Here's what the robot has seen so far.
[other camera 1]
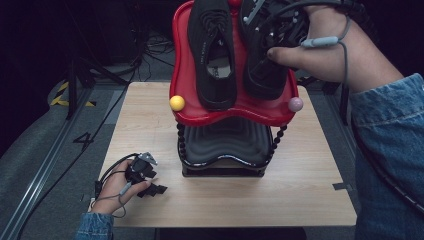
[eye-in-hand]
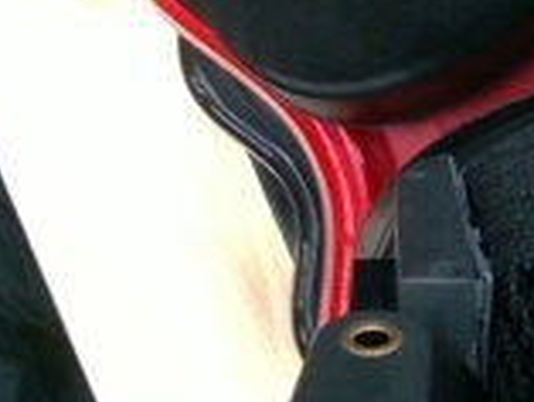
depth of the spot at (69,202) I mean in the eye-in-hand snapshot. 51.7 cm
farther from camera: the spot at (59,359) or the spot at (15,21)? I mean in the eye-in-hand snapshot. the spot at (59,359)
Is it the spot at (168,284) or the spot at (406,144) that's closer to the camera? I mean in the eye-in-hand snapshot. the spot at (406,144)
